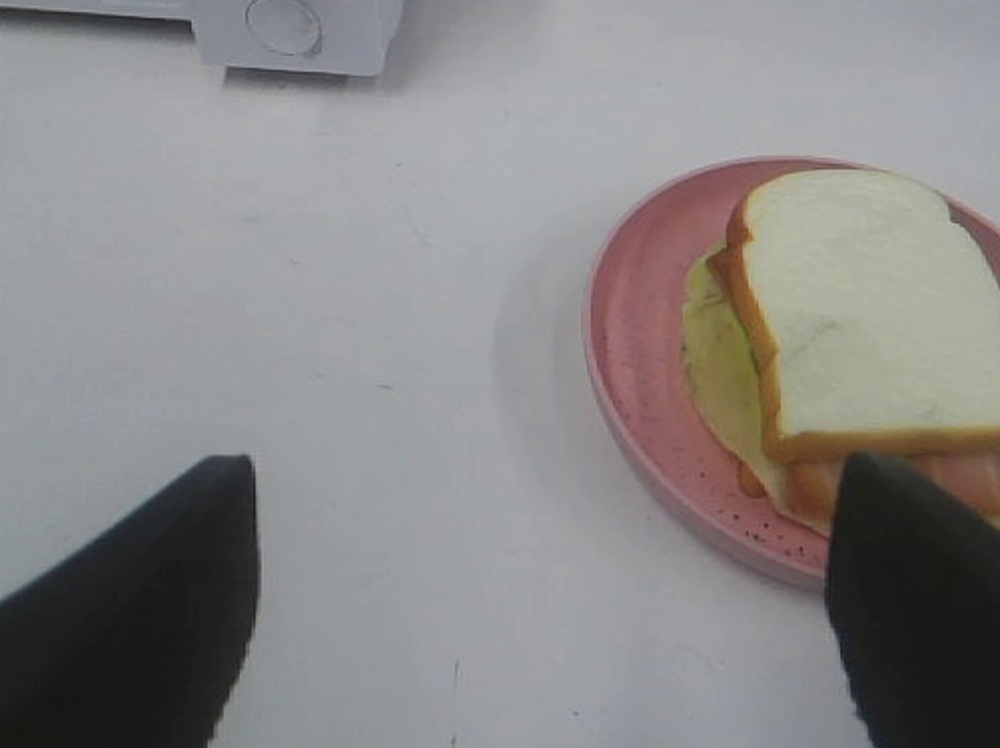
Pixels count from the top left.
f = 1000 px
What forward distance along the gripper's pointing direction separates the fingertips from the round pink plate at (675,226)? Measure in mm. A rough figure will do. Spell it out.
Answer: Three hundred thirty-three millimetres
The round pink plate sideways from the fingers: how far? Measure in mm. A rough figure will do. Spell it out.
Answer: Right: sixty-five millimetres
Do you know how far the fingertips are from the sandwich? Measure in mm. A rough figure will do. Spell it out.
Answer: Two hundred ninety-one millimetres
